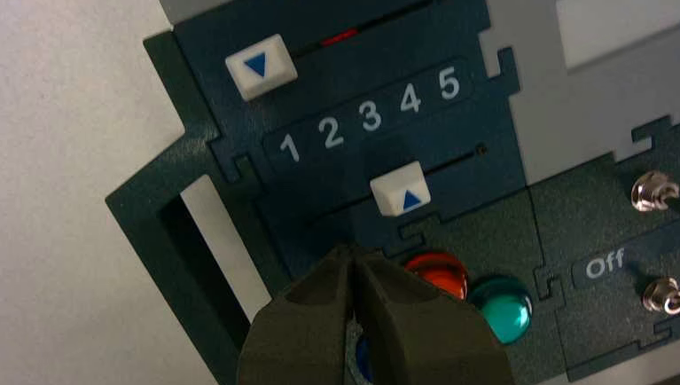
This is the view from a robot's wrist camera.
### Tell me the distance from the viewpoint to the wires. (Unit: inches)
No wires in view.

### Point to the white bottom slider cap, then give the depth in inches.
(401, 189), 5.3 inches

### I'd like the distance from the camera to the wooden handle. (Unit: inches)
Not in frame.

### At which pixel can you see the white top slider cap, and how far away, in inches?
(261, 68), 4.3 inches

